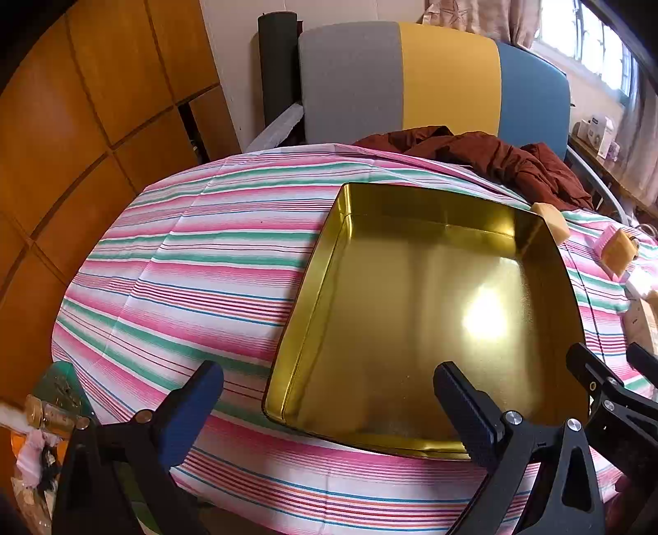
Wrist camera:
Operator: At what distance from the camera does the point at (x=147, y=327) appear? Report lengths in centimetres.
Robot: The point at (x=147, y=327) lies at roughly 27.1 cm from the camera.
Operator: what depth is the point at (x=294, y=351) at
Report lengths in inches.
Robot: The depth of the point at (x=294, y=351) is 8.3 in.
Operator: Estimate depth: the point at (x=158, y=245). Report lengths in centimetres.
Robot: The distance from the camera to the point at (x=158, y=245) is 36.9 cm.
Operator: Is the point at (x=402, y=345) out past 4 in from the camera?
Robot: yes
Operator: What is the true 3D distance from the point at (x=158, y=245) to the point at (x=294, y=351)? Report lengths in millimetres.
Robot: The distance of the point at (x=158, y=245) from the point at (x=294, y=351) is about 338 mm.
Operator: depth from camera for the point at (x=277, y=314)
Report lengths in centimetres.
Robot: The point at (x=277, y=314) appears at a camera distance of 26.3 cm.
